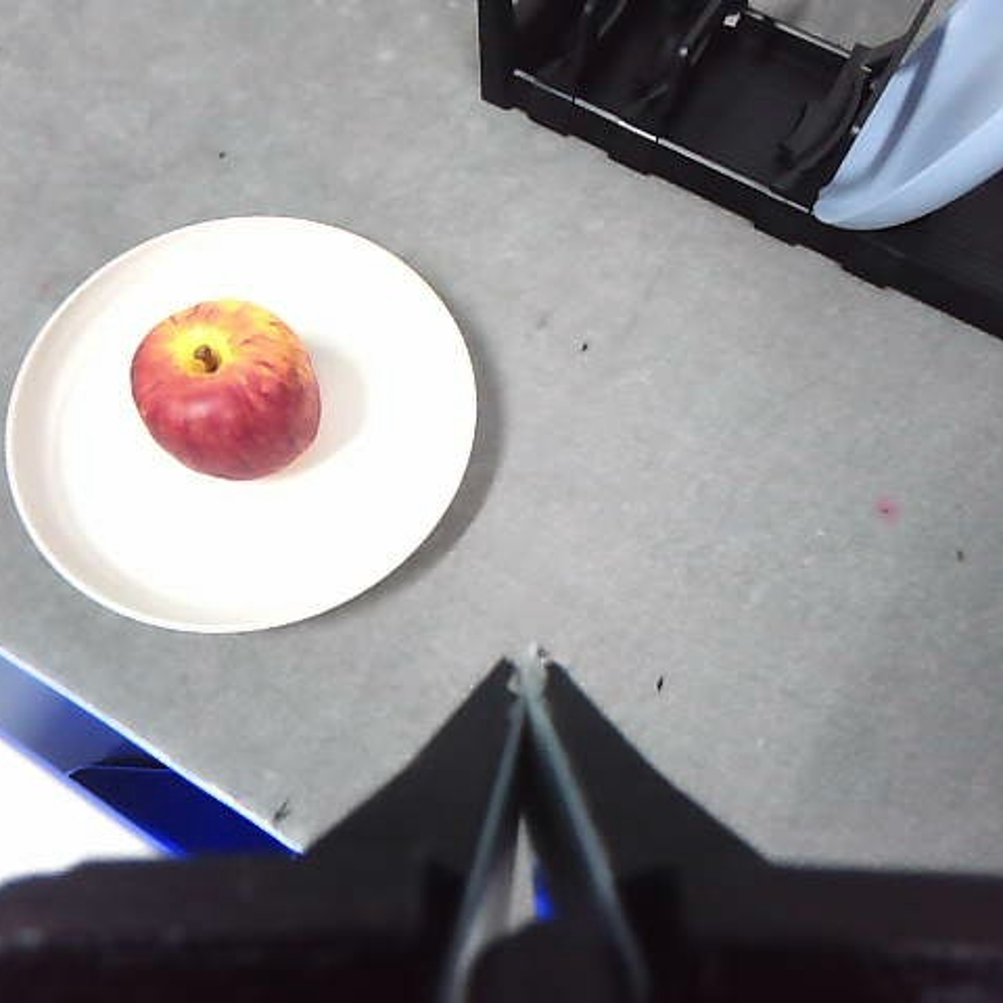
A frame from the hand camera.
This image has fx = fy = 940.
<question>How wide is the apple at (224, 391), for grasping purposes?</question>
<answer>My estimate is 6.8 cm.</answer>
